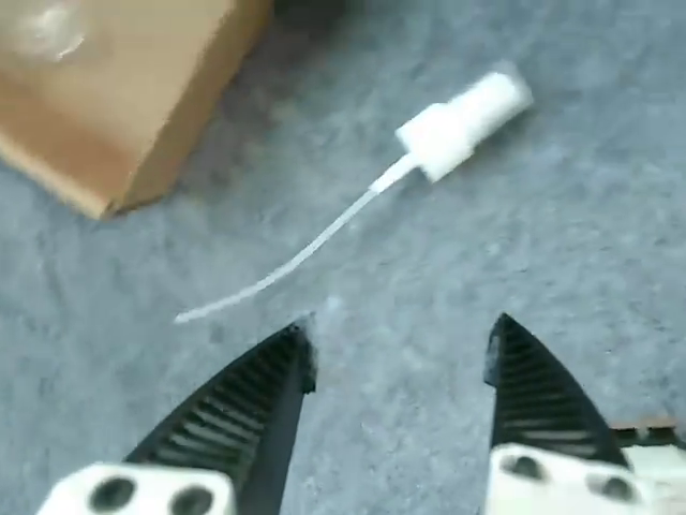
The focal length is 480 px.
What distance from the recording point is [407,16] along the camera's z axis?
6.89 inches

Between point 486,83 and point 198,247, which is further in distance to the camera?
point 198,247

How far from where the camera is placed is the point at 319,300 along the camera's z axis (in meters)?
0.208

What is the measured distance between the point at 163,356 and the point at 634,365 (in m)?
0.204

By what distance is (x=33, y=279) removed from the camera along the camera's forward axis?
0.226m

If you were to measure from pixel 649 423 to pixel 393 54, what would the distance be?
0.593ft

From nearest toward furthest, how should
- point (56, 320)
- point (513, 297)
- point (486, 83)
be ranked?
1. point (486, 83)
2. point (513, 297)
3. point (56, 320)

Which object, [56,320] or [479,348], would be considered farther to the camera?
[56,320]

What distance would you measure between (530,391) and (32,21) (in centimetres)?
22.3

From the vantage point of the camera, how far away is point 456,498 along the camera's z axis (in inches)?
8.88

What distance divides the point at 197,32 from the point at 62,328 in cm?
15.0

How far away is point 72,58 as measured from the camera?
0.637 ft

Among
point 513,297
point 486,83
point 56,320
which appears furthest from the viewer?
point 56,320

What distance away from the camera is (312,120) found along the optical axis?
18.9 centimetres

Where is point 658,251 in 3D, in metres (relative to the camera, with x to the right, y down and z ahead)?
(0.119, -0.002, 0.183)

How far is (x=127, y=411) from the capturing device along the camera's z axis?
23.9 centimetres

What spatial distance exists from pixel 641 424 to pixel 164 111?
0.233 metres

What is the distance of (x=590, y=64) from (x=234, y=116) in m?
0.132

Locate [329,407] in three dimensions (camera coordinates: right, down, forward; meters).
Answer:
(-0.006, 0.069, 0.222)

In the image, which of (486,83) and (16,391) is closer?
(486,83)

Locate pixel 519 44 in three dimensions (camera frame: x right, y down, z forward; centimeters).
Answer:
(6.3, -7.5, 17.2)

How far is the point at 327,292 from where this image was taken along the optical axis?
8.14 inches

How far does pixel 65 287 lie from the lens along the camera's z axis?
22.5cm
